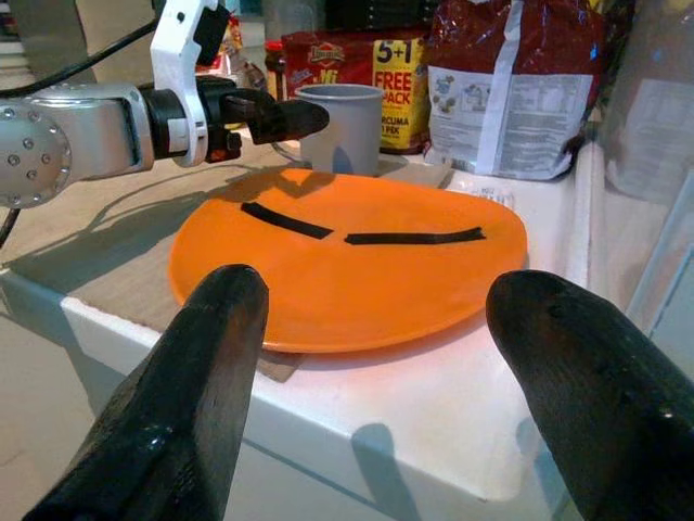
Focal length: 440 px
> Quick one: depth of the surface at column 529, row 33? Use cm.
37.9
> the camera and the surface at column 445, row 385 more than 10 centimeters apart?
Yes.
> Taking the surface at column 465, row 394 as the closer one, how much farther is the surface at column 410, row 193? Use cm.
17.2
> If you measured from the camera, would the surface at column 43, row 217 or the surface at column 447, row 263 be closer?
surface at column 447, row 263
